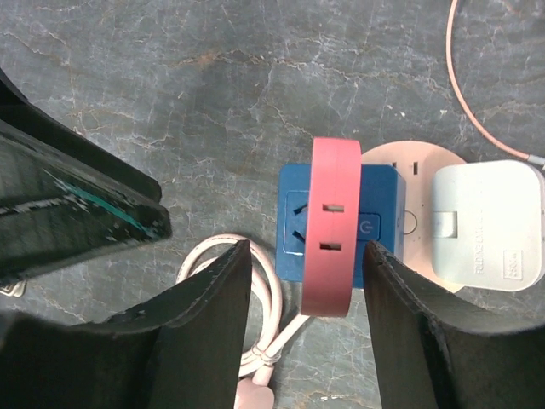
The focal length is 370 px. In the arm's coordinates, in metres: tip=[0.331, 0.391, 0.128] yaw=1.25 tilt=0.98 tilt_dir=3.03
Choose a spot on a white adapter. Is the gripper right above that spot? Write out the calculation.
White adapter: pixel (489, 217)
Spot straight below the gripper: (357, 238)
Error right in the picture ≈ 0.078 m
Error up in the picture ≈ 0.012 m
Picture right, in the arm's axes = (cos(yaw), sin(yaw)) = (cos(1.25), sin(1.25)) = (0.315, 0.949)
Picture up, in the arm's axes = (-sin(yaw), cos(yaw)) = (-0.949, 0.315)
Move = error right × picture right + error up × picture up = 0.078 × (0.315, 0.949) + 0.012 × (-0.949, 0.315) = (0.013, 0.078) m
Target = tip + move = (0.331, 0.391) + (0.013, 0.078) = (0.344, 0.469) m
Distance to move = √(0.013² + 0.078²) = 0.079 m
Lined up (within 0.02 m)? 0.079 ≥ 0.02, so no
